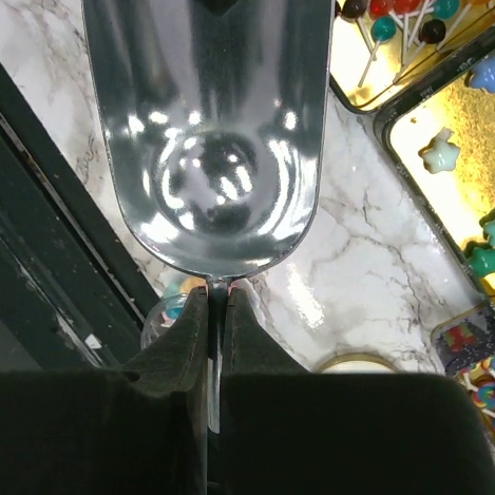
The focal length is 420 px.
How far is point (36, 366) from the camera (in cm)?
42.2
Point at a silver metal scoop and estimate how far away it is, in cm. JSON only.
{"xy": [211, 82], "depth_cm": 11.1}
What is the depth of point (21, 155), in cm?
34.2
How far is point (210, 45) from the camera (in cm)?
10.6
